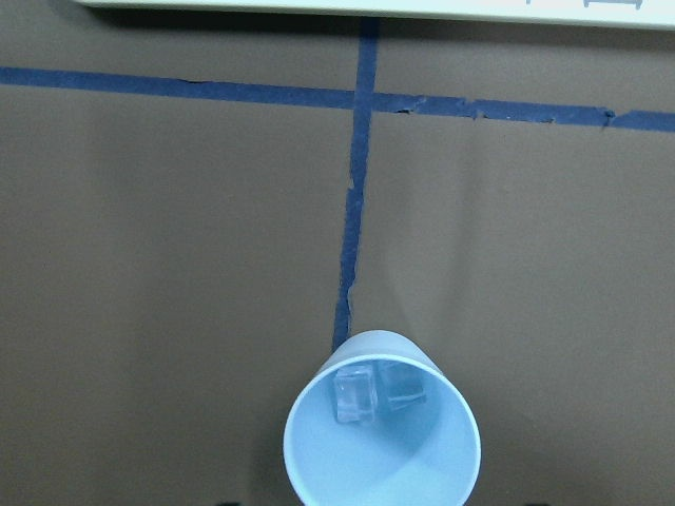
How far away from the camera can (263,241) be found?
10.61 inches

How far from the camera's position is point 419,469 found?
0.225 metres

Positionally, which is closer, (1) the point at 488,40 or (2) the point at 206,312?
(1) the point at 488,40

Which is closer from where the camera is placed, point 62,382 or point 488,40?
point 488,40

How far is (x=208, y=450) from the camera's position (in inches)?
11.08

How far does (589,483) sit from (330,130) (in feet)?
0.782

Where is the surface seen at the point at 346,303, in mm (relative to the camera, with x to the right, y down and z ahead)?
(4, 28, 269)

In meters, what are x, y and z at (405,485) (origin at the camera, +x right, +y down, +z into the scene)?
(0.030, 0.106, 0.221)

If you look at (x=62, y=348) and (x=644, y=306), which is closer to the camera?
(x=644, y=306)

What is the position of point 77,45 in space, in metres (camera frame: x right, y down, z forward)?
(-0.144, -0.114, 0.269)

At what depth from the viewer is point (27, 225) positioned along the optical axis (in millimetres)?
279

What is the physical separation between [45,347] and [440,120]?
0.259 m

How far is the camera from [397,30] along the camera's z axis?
0.835 feet

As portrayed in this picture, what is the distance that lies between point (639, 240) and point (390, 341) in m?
0.142

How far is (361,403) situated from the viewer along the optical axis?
0.857 ft

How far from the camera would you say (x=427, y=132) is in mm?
258

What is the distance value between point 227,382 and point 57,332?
10.4 cm

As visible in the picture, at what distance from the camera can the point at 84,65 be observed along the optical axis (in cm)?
26.9

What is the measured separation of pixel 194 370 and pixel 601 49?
27.7 centimetres

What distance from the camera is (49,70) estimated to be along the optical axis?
0.271m

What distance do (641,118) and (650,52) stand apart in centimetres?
3.3
